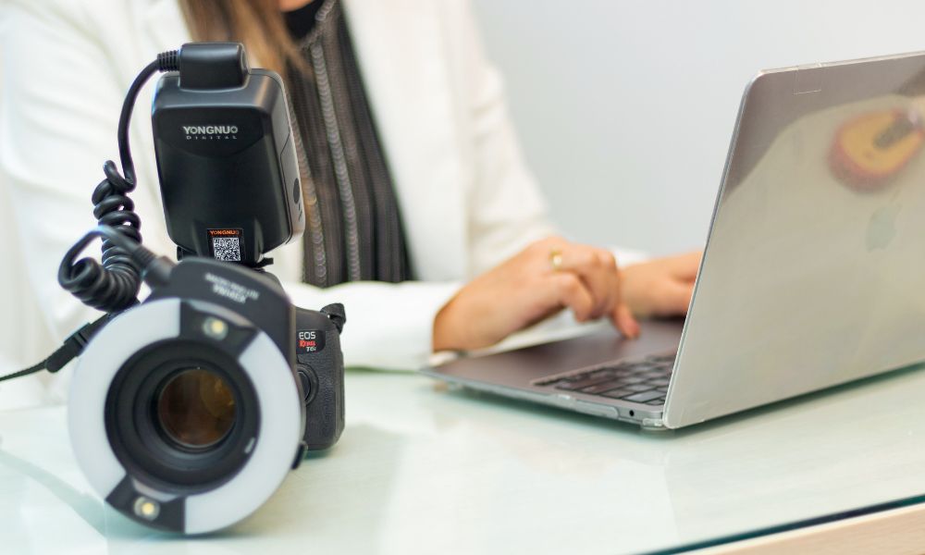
I need to know which of the dslr camera and the laptop keyboard is farther from the camera.

the laptop keyboard

is the camera less than 100 cm away from the black flash housing
Write 1 for yes and 0 for no.

1

please estimate depth for the point at (x=877, y=349)

96.5 cm

Tell me which of the black cable located at (x=116, y=215) and the point at (x=200, y=334) sits nearer to the lens.

the point at (x=200, y=334)

